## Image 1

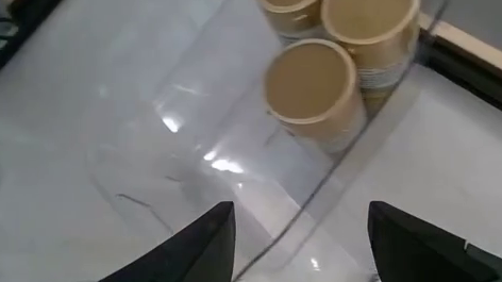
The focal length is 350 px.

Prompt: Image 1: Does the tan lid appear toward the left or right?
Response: right

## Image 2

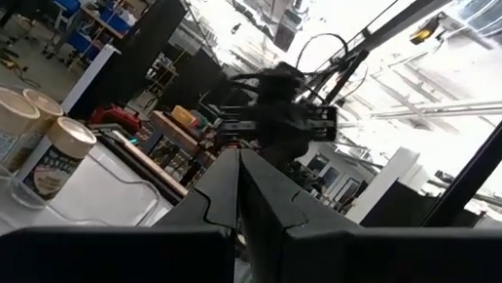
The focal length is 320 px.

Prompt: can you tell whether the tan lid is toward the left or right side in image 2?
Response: left

